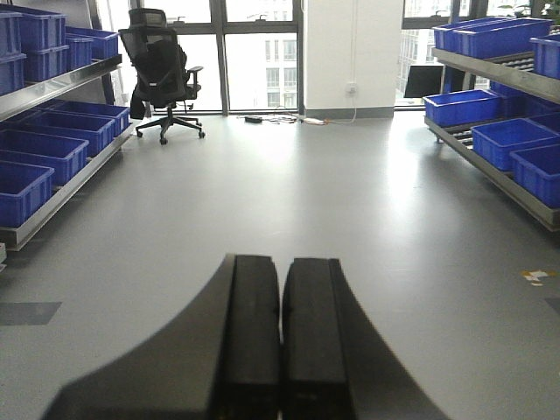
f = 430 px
### Can you tell me whether the surface at (419, 401) or the surface at (49, 70) is closer to the camera?
[A] the surface at (419, 401)
[B] the surface at (49, 70)
[A] the surface at (419, 401)

### What distance is there between the surface at (64, 199) and the surface at (485, 226)?
[A] 2.14 metres
[B] 7.54 metres
[C] 4.96 metres
[D] 3.26 metres
[A] 2.14 metres

### Along the viewing direction, how far away is the surface at (64, 199)?
[A] 13.46 metres
[B] 2.24 metres
[C] 4.08 metres
[D] 7.41 metres
[B] 2.24 metres

### Is the surface at (485, 226) further away from the camera than the surface at (381, 153)?
[A] No
[B] Yes
[A] No

### Going by depth from the camera, is the surface at (437, 248) the nearer one relative to the surface at (232, 373)?
[A] No
[B] Yes
[A] No

